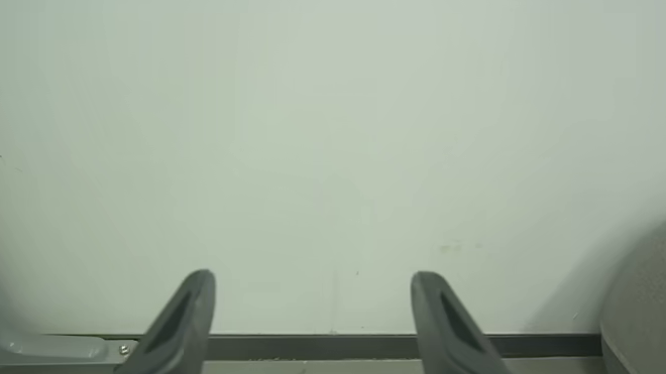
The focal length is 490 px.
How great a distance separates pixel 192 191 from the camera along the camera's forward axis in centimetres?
60.0

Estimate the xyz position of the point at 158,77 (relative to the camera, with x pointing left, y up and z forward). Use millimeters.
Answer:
(187, 118, 542)

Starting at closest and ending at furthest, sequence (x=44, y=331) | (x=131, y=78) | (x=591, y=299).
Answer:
1. (x=131, y=78)
2. (x=44, y=331)
3. (x=591, y=299)

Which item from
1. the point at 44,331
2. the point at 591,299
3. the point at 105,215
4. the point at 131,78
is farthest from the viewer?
the point at 591,299

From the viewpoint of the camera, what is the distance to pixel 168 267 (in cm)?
64.0

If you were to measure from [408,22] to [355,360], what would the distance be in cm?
48.5

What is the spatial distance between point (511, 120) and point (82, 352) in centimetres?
62.7

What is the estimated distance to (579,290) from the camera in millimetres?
732

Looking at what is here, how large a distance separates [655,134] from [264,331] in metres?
0.581

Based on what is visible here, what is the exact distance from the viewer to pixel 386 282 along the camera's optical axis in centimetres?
69.0

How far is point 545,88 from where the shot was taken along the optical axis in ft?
1.941

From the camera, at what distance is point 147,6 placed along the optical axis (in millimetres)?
515

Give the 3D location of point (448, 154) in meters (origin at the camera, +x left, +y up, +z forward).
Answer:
(-0.141, 0.038, 0.615)

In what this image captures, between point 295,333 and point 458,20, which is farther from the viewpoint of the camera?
point 295,333

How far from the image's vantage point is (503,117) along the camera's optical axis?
23.72 inches

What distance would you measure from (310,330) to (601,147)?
0.462m

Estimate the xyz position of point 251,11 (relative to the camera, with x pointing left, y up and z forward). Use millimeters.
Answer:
(83, 177, 528)

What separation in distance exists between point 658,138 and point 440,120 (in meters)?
0.285

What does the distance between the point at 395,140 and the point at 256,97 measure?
169 mm

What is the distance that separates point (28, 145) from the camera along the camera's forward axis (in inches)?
21.78

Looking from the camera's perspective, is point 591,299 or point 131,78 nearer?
point 131,78

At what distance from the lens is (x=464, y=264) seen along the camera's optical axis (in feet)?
2.269

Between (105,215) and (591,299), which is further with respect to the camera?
(591,299)
